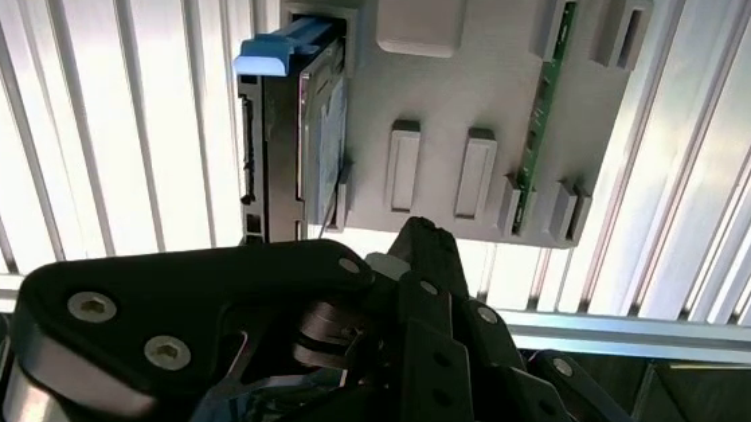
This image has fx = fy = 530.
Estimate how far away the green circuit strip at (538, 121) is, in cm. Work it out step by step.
Actual span ≈ 13.3 cm
Edges: (512, 231), (567, 2)
Span in the image = √((567 − 512)² + (231 − 2)²) = 236 px
Distance = focal length × actual span ÷ span in the image = 530 × 13.3 ÷ 236 = 29.9 cm
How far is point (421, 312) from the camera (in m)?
0.11
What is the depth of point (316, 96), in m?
0.20
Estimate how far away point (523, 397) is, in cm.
9.4
